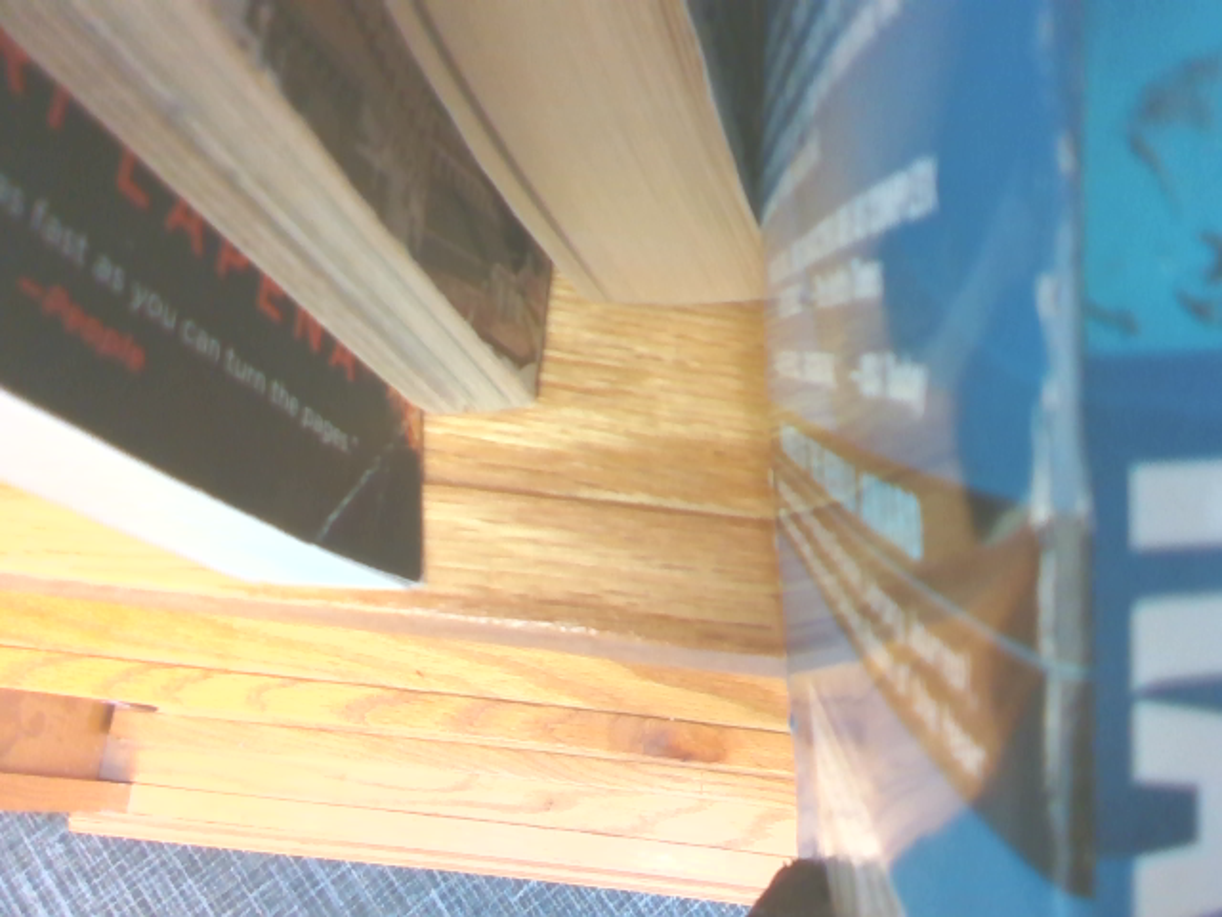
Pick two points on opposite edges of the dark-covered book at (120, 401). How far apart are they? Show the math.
True size: about 3.0 cm
Edge pixels: (37, 493), (249, 261)
Size in the image = sqrt((249 - 37)^2 + (493 - 261)^2) = 314 px
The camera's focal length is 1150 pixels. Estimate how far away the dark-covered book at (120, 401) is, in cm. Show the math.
Distance = focal length * true size / size in the image = 1150 * 3.0 / 314 = 11.0 cm
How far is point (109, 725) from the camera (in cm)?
83.0
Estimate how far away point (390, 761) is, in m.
0.840
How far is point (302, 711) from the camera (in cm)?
47.7
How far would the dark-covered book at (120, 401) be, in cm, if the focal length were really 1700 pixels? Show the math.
Distance = focal length * true size / size in the image = 1700 * 3.0 / 314 = 16.2 cm
